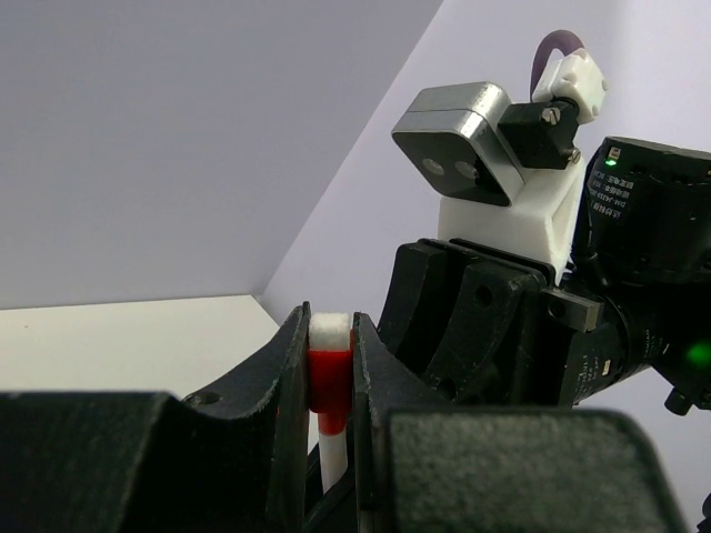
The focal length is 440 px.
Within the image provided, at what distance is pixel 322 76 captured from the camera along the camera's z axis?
71.9 cm

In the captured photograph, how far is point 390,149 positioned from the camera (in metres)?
0.856

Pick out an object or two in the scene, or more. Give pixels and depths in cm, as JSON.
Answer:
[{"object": "red pen cap", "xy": [330, 383], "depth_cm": 12.0}]

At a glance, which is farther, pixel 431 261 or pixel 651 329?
pixel 651 329

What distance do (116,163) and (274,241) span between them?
39.1cm

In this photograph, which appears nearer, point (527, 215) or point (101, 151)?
point (527, 215)

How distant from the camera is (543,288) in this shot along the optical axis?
5.66 inches

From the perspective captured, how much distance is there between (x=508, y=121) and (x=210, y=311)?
779 mm

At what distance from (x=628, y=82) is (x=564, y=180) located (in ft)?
2.197

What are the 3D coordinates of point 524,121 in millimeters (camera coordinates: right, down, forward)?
(53, -46, 134)

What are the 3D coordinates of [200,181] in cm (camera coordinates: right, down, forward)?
(-24.0, -13.8, 67.8)

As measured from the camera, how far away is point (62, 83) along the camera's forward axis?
463 millimetres

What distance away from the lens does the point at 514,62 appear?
2.423ft

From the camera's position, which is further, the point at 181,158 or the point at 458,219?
the point at 181,158

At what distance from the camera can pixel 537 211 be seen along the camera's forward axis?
149mm

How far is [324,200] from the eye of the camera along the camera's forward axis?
0.932m

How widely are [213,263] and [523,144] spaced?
0.755m

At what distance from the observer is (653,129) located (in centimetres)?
64.1
